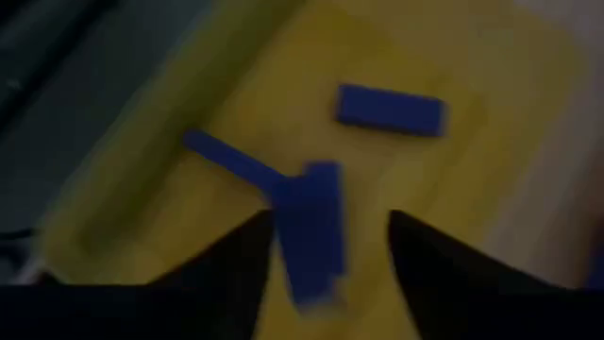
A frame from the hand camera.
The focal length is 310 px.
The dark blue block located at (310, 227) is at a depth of 19 cm.
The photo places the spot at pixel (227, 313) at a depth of 6 cm.
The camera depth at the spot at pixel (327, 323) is 21 cm.
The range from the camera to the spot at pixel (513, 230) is 21 cm.
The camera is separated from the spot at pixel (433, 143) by 22 cm.
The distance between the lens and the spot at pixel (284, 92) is 23 cm.
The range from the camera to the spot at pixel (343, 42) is 23 cm.
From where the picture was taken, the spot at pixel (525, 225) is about 21 cm away.
